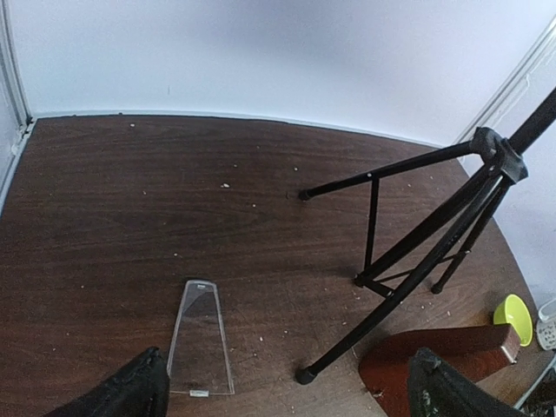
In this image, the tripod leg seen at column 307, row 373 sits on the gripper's right.
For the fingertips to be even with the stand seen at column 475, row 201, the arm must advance 137 mm.
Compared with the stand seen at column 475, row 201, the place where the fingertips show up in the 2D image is lower.
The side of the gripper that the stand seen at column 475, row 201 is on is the right.
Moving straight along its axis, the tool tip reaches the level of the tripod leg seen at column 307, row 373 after 141 mm.
